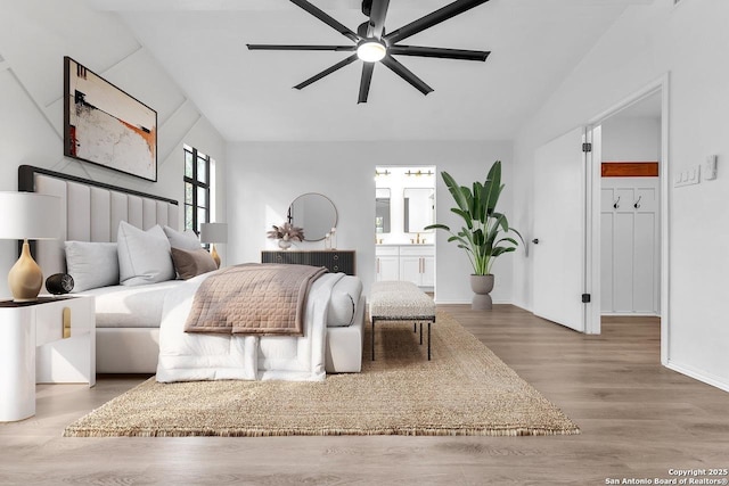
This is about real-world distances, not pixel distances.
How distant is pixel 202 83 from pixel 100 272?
260 centimetres

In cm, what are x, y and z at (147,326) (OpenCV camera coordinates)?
(-127, 49, 256)

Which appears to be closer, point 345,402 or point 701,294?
point 345,402

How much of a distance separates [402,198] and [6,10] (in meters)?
6.13

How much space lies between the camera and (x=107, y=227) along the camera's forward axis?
329 cm

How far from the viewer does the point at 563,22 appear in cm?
372

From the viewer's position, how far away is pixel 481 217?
18.0 ft

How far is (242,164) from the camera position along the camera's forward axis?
6.14 m

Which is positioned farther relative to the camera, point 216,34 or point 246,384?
point 216,34

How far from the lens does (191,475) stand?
56.8 inches

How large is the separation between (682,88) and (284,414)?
10.0 feet

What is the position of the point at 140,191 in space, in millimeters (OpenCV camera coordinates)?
(-2027, -464, 3949)

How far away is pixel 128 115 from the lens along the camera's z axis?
3.64 m

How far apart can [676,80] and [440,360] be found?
238 centimetres

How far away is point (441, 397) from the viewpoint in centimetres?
213

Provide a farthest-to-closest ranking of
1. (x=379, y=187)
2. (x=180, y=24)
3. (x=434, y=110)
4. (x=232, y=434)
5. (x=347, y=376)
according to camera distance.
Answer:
(x=379, y=187) > (x=434, y=110) > (x=180, y=24) > (x=347, y=376) > (x=232, y=434)

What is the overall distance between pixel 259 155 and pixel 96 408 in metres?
4.56

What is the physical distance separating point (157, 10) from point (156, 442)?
10.3 feet

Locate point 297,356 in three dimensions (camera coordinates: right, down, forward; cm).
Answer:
(-37, 64, 243)

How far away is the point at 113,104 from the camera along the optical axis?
3447 mm

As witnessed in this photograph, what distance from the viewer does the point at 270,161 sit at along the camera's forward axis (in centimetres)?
614

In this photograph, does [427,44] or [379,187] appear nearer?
[427,44]

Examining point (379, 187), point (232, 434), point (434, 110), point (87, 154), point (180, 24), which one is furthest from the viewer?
point (379, 187)
